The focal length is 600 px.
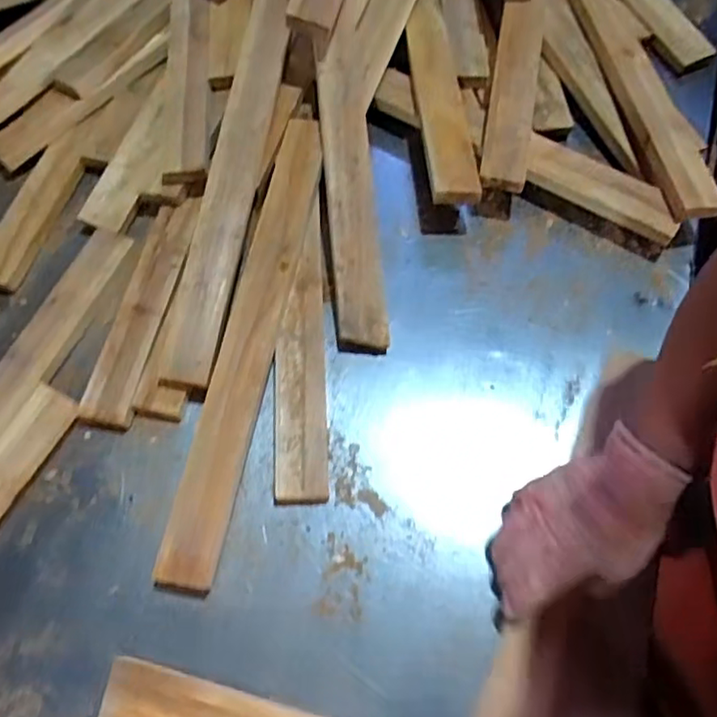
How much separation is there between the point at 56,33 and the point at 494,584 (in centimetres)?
84.7

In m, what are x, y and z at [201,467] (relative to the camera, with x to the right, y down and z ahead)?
(-0.144, 0.100, 0.554)

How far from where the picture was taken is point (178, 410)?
61.0cm

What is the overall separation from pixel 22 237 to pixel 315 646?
0.560 m

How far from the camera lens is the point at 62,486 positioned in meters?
0.595

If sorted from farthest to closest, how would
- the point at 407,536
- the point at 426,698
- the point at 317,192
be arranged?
the point at 317,192 → the point at 407,536 → the point at 426,698

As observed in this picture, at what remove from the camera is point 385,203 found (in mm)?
708

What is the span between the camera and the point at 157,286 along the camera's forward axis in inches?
26.38

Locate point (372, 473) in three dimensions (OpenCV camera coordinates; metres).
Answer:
(0.014, 0.113, 0.592)

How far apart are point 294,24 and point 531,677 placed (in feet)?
2.274

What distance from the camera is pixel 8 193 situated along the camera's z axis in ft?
2.501

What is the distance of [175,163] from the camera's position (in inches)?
26.76

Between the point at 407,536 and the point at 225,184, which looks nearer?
the point at 407,536

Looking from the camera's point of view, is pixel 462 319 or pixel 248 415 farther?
pixel 462 319

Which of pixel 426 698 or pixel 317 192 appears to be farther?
pixel 317 192

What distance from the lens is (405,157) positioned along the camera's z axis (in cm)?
76.4

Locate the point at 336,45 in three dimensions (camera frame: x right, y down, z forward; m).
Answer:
(-0.026, -0.370, 0.713)

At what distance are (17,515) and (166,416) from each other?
164 mm

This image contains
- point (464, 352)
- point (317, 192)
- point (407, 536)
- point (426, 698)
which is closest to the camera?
point (426, 698)

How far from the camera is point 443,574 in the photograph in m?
0.551

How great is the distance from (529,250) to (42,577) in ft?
2.004

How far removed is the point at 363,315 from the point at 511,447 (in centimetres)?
20.2

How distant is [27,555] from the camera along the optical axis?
566 millimetres
